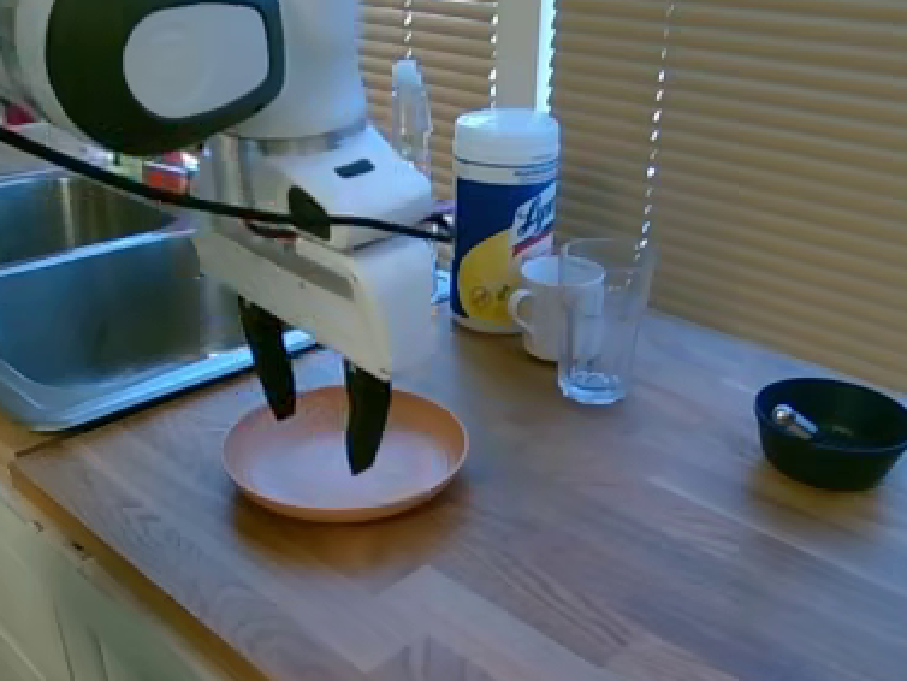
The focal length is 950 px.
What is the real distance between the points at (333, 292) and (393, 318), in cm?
4.7
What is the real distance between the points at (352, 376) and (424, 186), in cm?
12.2
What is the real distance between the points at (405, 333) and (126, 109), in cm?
17.6
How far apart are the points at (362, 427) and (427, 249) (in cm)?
13.0
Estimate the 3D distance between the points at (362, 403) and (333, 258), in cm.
10.5
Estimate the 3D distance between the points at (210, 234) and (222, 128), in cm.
16.9
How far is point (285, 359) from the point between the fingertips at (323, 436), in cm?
5.8
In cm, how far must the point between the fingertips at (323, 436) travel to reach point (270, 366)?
5.9
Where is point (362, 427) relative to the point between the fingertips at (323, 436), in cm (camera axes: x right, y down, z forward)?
3.1, -0.4, -6.0
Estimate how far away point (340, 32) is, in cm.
46.3
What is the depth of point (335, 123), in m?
0.484
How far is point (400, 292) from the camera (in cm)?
49.5
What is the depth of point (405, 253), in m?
0.494
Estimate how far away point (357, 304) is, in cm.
51.1
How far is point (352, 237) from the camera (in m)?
0.471
